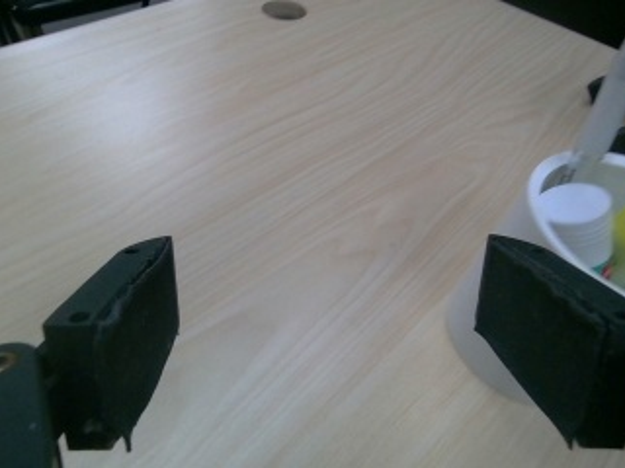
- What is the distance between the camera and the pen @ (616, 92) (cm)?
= 17.0
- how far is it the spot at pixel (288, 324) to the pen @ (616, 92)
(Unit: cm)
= 17.9
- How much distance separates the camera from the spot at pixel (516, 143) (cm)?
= 35.9
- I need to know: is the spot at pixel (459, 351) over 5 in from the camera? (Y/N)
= Y
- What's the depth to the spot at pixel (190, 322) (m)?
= 0.225
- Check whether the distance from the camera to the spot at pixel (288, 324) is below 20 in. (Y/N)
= Y
